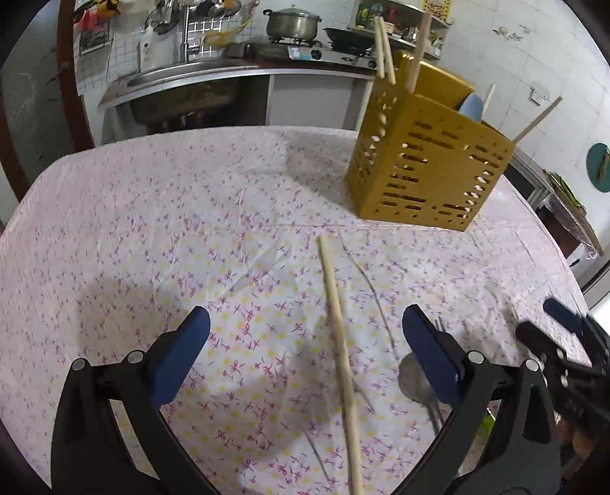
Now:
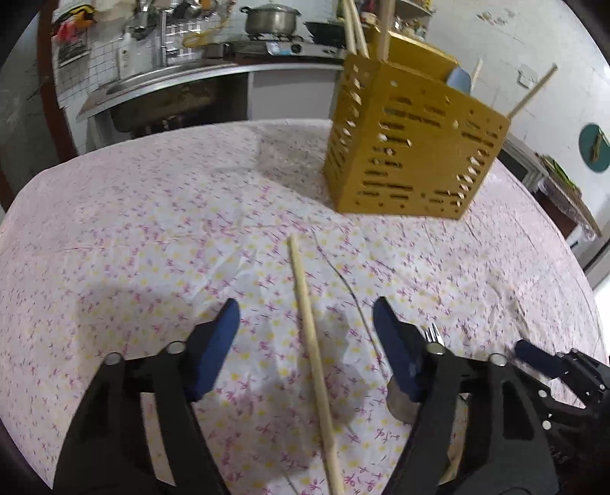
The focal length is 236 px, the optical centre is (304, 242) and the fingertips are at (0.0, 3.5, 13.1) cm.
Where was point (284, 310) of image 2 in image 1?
[315, 298]
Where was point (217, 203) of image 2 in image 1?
[254, 202]
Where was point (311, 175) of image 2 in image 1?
[336, 182]
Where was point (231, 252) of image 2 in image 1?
[269, 246]
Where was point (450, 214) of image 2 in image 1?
[456, 226]
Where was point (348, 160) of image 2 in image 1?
[373, 173]
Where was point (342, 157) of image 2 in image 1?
[367, 169]
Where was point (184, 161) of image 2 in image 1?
[218, 160]
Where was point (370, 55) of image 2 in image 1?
[398, 81]
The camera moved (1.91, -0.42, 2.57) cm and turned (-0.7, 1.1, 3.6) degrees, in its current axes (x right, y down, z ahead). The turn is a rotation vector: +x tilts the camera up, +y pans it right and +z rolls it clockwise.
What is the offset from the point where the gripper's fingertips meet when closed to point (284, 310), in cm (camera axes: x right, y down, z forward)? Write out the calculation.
In image 1: (315, 298)
Lens distortion: small
Without the rotation = (315, 298) rotated by (0.7, -1.1, -3.6) degrees = (314, 294)
Shift in x = 314 − 284 = 30 px
Pixels from centre = 314 − 304 = 10 px
Depth = (focal length × move right − pixels from centre × move ahead) ÷ shift = (236 × 1.91 − 10 × 2.57) ÷ 30 = (450.76 − 25.7) ÷ 30 = 425.06 ÷ 30 = 14.2 cm
Right of the camera = (x − centre x) × depth ÷ focal length = (284 − 304) × 14.2 ÷ 236 = -1.2 cm
Down from the camera = (y − centre y) × depth ÷ focal length = (310 − 242) × 14.2 ÷ 236 = 4.1 cm
Offset = (right, down, depth) − fingertips = (-1.2, 4.1, 14.2) − (0.0, 3.5, 13.1) = (-1.2, 0.6, 1.1) cm
Is that point where the fingertips would close? maybe
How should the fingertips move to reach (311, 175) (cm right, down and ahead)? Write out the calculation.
In image 1: (336, 182)
Lens distortion: small
Without the rotation = (336, 182) rotated by (0.7, -1.1, -3.6) degrees = (328, 177)
Shift in x = 328 − 311 = 17 px
Pixels from centre = 328 − 304 = 24 px
Depth = (focal length × move right − pixels from centre × move ahead) ÷ shift = (236 × 1.91 − 24 × 2.57) ÷ 17 = (450.76 − 61.68) ÷ 17 = 389.08 ÷ 17 = 22.9 cm
Right of the camera ≈ 0.7 cm
Down from the camera ≈ -6.7 cm
Offset = (right, down, depth) − fingertips = (0.7, -6.7, 22.9) − (0.0, 3.5, 13.1) = (0.7, -10.2, 9.8) cm
Is that point where the fingertips would close? no
